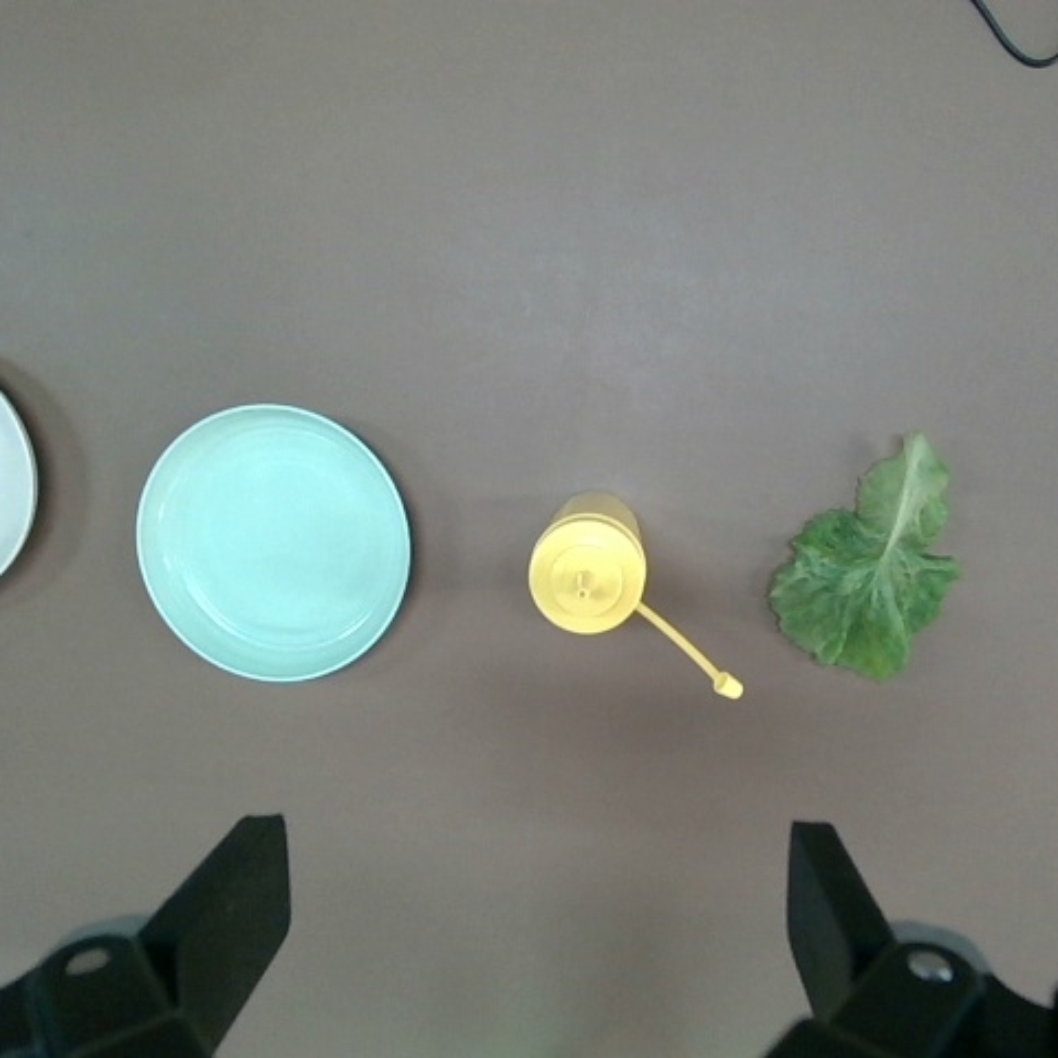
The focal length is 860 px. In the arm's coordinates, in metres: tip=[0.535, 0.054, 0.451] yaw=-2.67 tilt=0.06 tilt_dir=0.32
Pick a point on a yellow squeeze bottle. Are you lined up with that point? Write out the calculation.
Yellow squeeze bottle: pixel (587, 563)
Where the gripper would land: (607, 589)
Gap right in the picture ≈ -0.011 m
Gap up in the picture ≈ 0.014 m
Picture right, in the arm's axes = (cos(yaw), sin(yaw)) = (cos(-2.67), sin(-2.67)) = (-0.891, -0.454)
Picture up, in the arm's axes = (-sin(yaw), cos(yaw)) = (0.454, -0.891)
Move = gap right × picture right + gap up × picture up = -0.011 × (-0.891, -0.454) + 0.014 × (0.454, -0.891) = (0.016, -0.007) m
New position = tip + move = (0.535, 0.054) + (0.016, -0.007) = (0.551, 0.047) m
Distance to move = √(0.016² + (-0.007)²) = 0.017 m
Lined up (within 0.02 m)? 0.017 < 0.02, so yes
